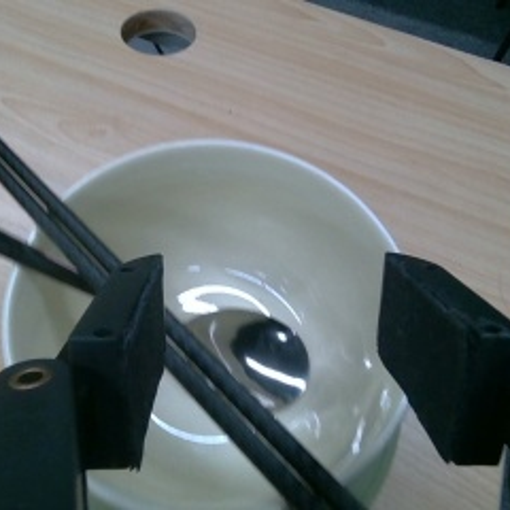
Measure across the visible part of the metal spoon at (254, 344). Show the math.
True size ≈ 4.2 cm
Opposite edges: (221, 311), (303, 392)
Size in pixels = sqrt((303 - 221)^2 + (392 - 311)^2) = 115 px
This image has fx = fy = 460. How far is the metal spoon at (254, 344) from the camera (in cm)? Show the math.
Depth = focal length * true size / size in pixels = 460 * 4.2 / 115 = 16.8 cm
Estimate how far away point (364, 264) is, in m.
0.159
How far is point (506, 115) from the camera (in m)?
0.294
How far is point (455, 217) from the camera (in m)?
0.248
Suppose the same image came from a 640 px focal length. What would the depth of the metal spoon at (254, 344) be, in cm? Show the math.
Depth = focal length * true size / size in pixels = 640 * 4.2 / 115 = 23.4 cm
